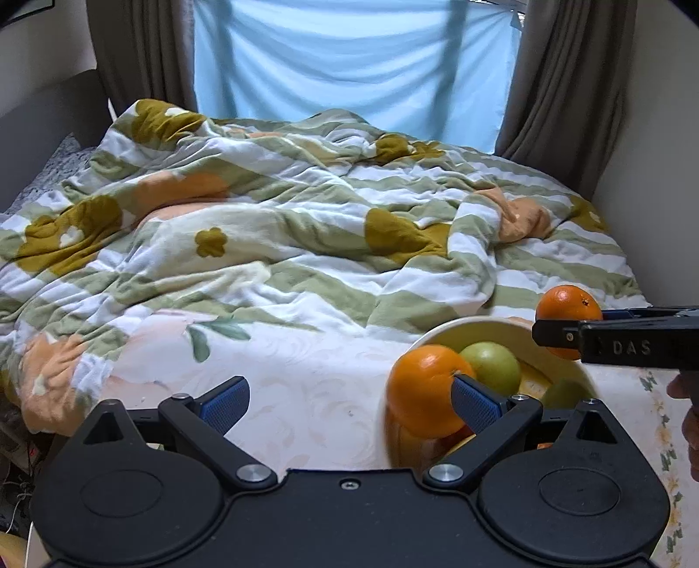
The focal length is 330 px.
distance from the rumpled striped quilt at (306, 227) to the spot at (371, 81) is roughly 34.9 inches
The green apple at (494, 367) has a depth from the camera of 7.9 inches.
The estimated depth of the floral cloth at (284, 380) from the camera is 9.6 inches.
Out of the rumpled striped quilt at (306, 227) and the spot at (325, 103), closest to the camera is the rumpled striped quilt at (306, 227).
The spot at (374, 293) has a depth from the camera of 21.5 inches.
